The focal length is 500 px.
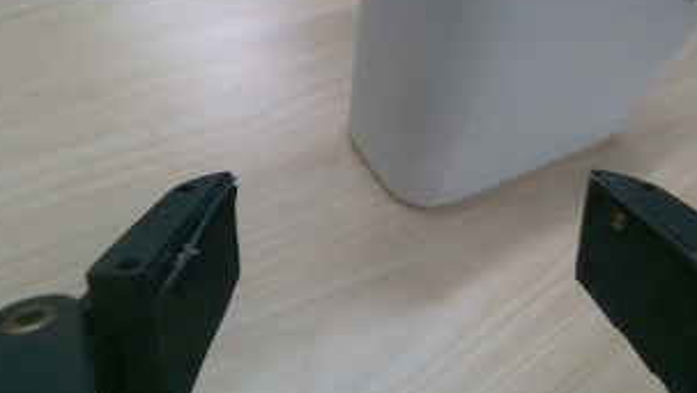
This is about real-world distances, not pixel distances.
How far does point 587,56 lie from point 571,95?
0.021 meters

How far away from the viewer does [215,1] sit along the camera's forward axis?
305 millimetres

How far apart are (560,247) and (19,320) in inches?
7.95

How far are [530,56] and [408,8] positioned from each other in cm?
4.2

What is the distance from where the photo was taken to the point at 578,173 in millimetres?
246

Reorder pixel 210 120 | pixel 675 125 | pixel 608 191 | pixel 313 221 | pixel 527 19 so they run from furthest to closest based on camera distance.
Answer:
pixel 675 125 → pixel 210 120 → pixel 313 221 → pixel 527 19 → pixel 608 191

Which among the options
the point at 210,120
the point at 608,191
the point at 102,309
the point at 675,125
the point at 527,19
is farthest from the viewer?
the point at 675,125

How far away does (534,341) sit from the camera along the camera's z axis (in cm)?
18.8

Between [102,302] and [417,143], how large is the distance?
5.50 inches

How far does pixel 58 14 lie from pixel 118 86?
2.94 inches

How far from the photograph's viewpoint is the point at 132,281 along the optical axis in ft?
0.214

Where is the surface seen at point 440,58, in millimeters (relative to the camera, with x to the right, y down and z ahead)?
(29, -44, 157)

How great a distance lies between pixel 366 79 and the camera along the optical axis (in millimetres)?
199

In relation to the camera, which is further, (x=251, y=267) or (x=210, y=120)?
(x=210, y=120)

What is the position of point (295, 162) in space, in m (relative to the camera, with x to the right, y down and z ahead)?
(-0.024, -0.016, 0.230)

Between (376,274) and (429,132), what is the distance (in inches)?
2.35

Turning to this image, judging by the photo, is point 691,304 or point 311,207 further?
point 311,207

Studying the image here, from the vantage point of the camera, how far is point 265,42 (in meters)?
0.284

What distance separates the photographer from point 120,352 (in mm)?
69

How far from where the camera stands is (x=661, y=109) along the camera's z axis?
0.287 meters

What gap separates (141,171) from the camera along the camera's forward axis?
0.713 feet

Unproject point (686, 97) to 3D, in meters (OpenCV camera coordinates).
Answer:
(0.208, -0.061, 0.297)

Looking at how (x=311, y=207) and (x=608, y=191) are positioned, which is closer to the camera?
(x=608, y=191)
